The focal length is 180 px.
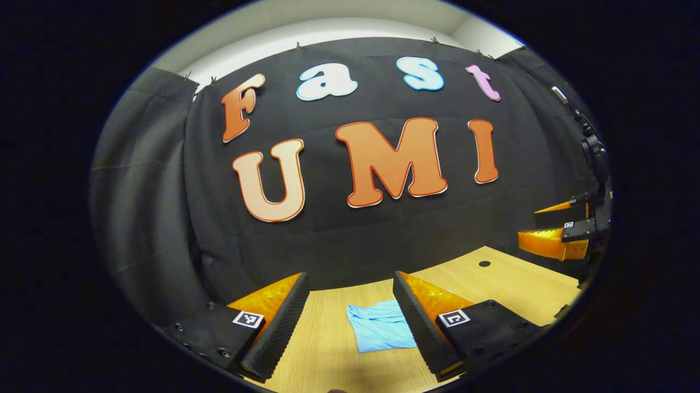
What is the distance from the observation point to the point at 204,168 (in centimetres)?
63.2

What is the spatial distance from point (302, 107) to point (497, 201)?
991 millimetres

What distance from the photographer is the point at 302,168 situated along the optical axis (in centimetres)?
62.2

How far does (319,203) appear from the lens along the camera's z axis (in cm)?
63.3

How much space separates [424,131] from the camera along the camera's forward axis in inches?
22.77

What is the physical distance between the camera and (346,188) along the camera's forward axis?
24.48 inches

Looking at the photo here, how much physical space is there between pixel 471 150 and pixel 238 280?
1.239 m

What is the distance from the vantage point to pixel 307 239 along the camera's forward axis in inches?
25.68

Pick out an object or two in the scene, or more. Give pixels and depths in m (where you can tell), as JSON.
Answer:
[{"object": "wooden table", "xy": [508, 278]}, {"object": "light blue shirt", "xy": [381, 327], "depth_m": 0.401}]

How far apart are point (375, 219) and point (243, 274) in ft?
2.228

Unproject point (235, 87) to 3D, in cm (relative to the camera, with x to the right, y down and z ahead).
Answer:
(-62.0, -70.4, 59.7)

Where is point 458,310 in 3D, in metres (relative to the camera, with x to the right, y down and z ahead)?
(0.059, 0.067, 0.062)

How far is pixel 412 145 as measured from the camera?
588 mm

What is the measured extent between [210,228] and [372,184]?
0.759 metres

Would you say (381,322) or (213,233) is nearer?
(381,322)

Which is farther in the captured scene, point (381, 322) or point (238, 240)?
point (238, 240)

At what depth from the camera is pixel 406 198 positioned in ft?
2.035
